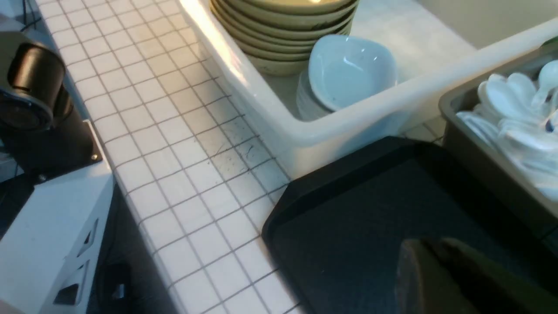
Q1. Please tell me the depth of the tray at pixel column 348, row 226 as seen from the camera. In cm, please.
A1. 48.4cm

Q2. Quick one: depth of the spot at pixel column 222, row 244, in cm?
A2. 46.7cm

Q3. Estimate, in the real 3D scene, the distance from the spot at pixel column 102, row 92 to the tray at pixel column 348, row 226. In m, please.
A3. 0.409m

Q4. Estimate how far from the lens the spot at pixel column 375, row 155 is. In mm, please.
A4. 515mm

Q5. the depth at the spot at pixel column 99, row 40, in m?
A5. 0.658m

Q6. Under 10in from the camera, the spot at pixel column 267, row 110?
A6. no

